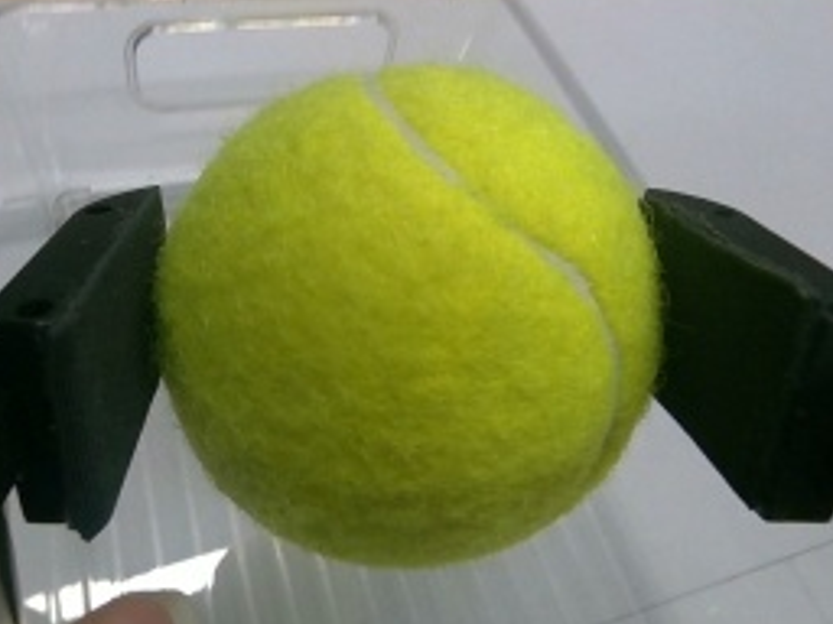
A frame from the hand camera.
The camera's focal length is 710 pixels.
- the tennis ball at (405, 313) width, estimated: 5.7cm
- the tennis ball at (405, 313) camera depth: 6.4cm
